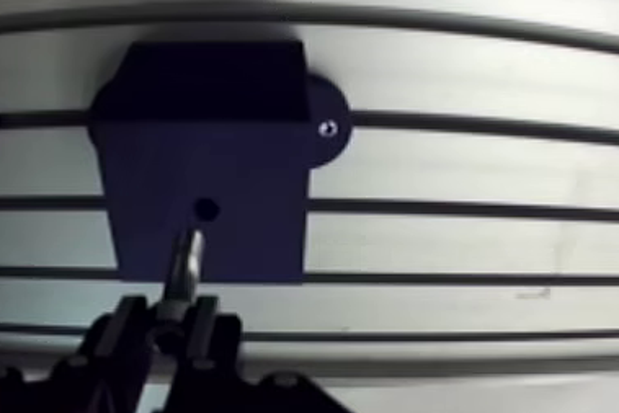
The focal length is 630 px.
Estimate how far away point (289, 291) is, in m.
0.352
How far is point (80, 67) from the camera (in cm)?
26.1
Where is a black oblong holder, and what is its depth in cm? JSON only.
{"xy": [218, 123], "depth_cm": 20.3}
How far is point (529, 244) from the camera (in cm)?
33.0
